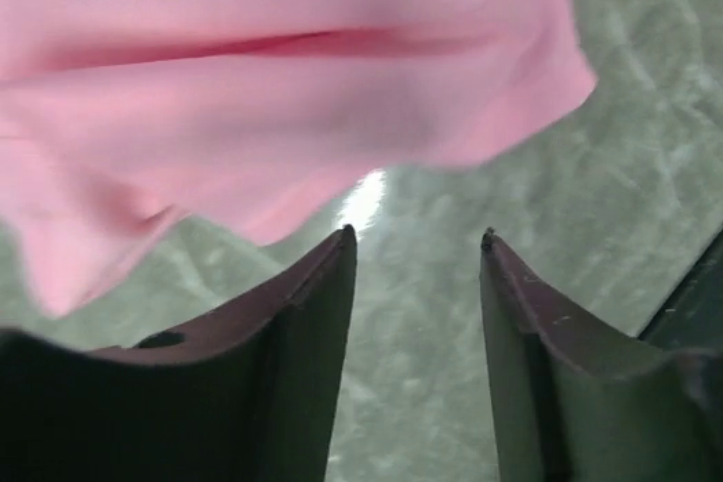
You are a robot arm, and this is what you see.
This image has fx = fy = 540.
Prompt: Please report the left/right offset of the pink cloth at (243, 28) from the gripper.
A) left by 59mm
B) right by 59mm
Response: A

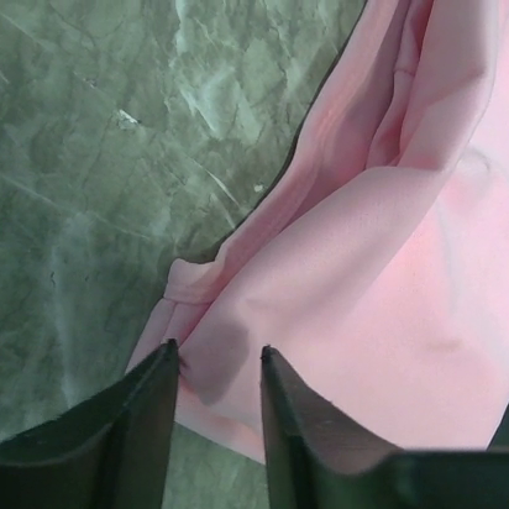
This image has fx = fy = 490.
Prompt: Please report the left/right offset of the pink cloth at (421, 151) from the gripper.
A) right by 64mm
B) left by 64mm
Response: A

